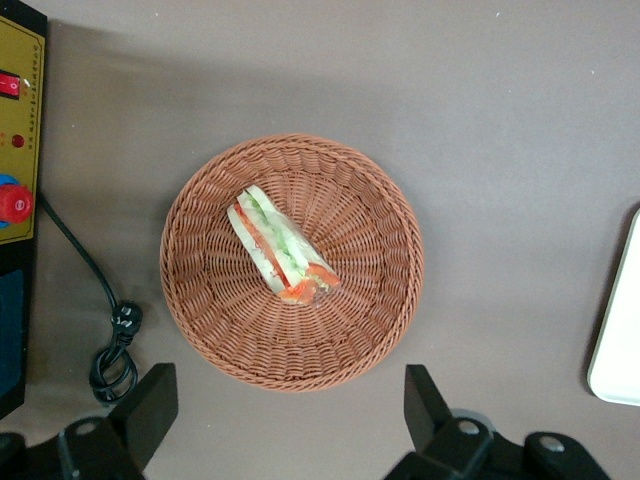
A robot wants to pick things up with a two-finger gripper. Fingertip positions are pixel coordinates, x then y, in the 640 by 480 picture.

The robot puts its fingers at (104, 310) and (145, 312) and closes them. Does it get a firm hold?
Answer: No

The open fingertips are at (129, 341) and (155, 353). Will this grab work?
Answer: No

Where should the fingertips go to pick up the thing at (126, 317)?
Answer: [[99, 335], [146, 347]]

